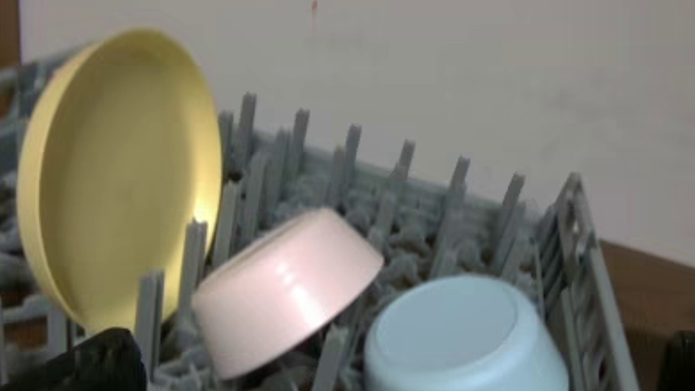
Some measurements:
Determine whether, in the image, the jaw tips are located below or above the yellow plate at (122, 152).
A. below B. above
A
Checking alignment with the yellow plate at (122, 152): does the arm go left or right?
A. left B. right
A
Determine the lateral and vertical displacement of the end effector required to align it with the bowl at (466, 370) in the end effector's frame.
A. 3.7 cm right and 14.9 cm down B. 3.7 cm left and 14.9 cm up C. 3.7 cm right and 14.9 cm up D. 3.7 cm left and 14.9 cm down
A
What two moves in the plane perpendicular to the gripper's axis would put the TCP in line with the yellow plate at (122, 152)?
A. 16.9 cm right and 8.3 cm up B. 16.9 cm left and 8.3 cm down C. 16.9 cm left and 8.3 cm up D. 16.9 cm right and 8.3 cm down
B
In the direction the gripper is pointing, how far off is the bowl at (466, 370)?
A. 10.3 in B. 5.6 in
B
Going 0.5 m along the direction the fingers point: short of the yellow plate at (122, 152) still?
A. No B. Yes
A
